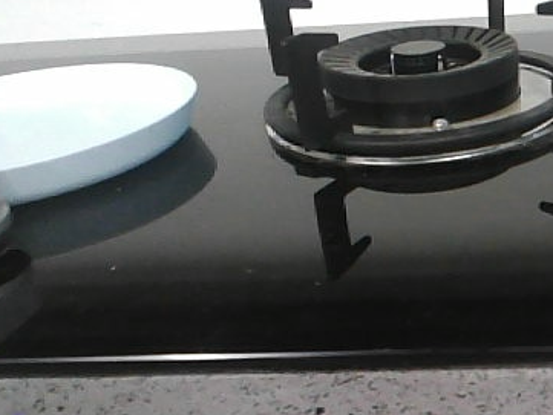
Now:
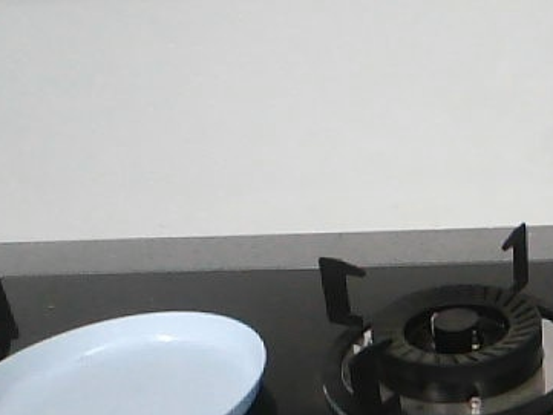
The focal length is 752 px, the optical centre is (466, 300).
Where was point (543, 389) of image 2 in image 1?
[519, 110]
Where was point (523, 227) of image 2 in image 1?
out of view
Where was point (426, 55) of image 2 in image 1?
out of view
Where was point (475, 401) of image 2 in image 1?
[440, 122]
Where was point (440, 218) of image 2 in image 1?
[409, 8]
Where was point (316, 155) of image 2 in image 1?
out of view
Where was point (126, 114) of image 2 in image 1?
out of view
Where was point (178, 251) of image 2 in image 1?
[116, 46]
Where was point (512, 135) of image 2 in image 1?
out of view
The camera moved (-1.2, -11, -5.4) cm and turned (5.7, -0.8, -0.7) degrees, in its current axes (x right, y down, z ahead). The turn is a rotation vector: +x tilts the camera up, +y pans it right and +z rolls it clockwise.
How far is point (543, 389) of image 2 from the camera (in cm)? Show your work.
Same point in image 1: (519, 110)
Lens distortion: small
With the camera's turn undone = (519, 110) rotated by (-5.7, 0.8, 0.7) degrees = (530, 188)
Disparity in y = 188 - 389 = -201 px
Pixels from centre = 188 - 300 = -112 px
Depth = (focal length * move down - pixels from centre * move ahead) / disparity = (752 * (-11) - (-112) * (-5.4)) / (-201) = (-8272 - 604.8) / (-201) = -8876.8 / (-201) = 44.2 cm
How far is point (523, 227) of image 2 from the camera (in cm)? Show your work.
Same point in image 1: out of view, so can't triangulate
Estimated depth ≈ 55.1 cm
